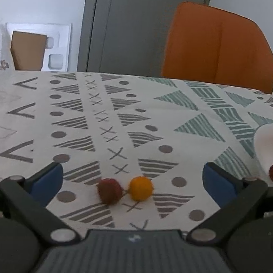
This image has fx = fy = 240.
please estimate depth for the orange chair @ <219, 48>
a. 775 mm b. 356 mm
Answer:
a
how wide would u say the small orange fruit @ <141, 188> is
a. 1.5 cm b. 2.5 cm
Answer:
b
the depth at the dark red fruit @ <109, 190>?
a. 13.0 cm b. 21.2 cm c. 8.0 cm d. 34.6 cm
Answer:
b
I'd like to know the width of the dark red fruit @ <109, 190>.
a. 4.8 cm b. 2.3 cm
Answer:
b
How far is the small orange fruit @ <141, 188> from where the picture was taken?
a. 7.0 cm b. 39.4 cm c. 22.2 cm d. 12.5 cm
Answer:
c
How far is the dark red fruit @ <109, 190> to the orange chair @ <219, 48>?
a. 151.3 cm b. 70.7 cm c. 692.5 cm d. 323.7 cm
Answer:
b
